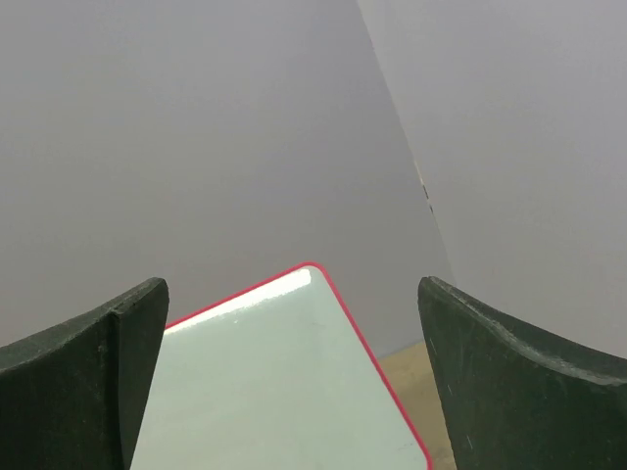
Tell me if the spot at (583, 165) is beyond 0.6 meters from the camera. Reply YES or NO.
NO.
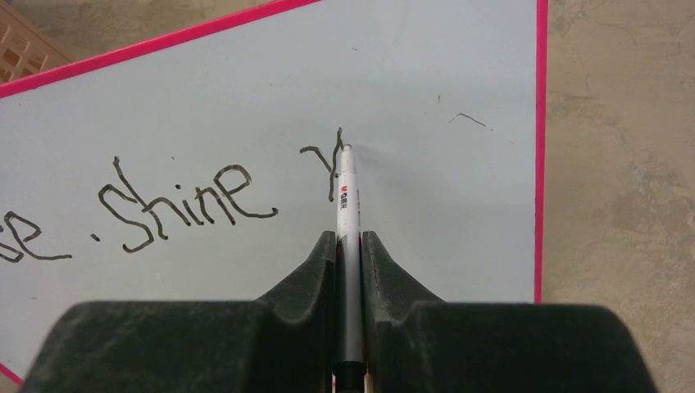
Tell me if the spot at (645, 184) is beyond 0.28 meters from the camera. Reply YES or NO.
YES.
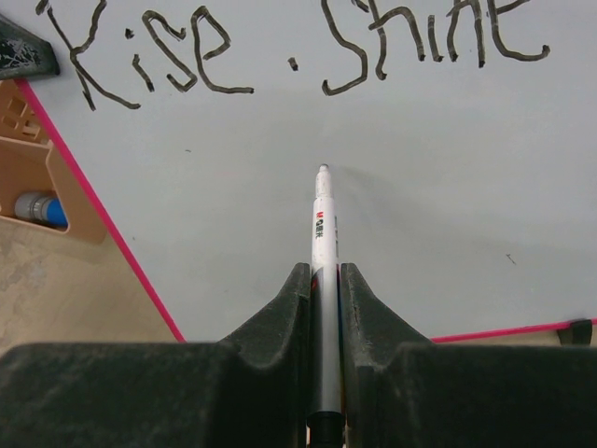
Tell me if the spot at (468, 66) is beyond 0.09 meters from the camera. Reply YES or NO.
YES.
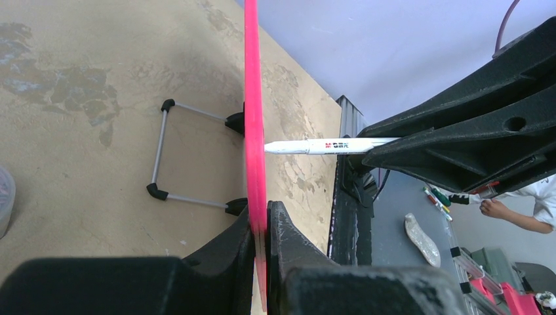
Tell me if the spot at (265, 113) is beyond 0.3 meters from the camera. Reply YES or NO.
YES.
